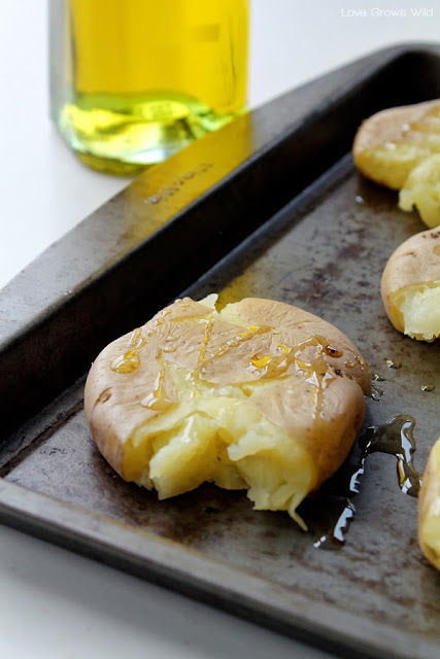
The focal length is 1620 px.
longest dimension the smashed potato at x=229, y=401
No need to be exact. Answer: 70 millimeters, roughly.
